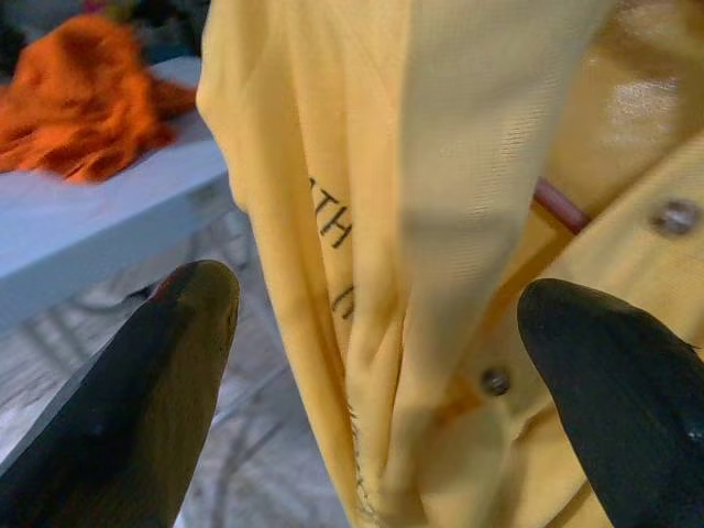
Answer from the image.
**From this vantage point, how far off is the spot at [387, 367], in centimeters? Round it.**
Looks like 12 centimeters.

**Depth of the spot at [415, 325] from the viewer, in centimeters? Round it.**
Roughly 11 centimeters from the viewpoint.

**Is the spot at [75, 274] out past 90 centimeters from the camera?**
No.

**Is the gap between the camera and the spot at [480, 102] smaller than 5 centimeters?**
No.

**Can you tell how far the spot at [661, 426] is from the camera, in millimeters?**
Close to 60 millimeters.

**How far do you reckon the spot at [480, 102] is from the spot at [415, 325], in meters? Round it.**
Straight line: 0.05 meters.

